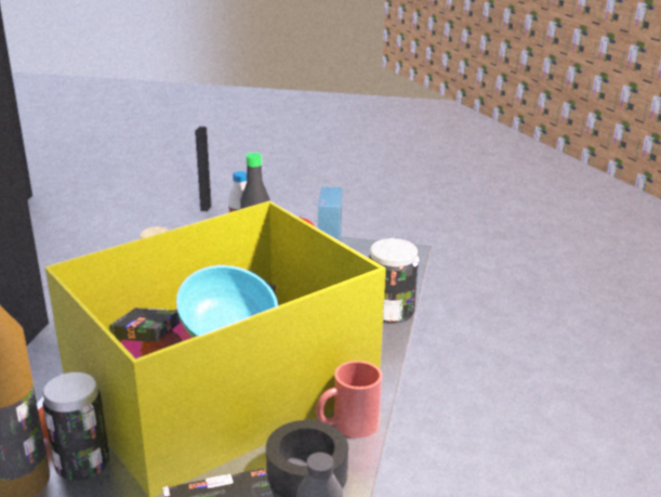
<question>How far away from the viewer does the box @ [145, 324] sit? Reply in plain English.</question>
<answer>Around 1.14 m.</answer>
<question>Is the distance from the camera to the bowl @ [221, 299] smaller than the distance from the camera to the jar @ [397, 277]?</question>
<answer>Yes</answer>
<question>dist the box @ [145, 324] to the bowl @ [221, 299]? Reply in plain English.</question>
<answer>My estimate is 0.13 m.</answer>
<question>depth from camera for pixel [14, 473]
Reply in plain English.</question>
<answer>It's 1.05 m away.</answer>
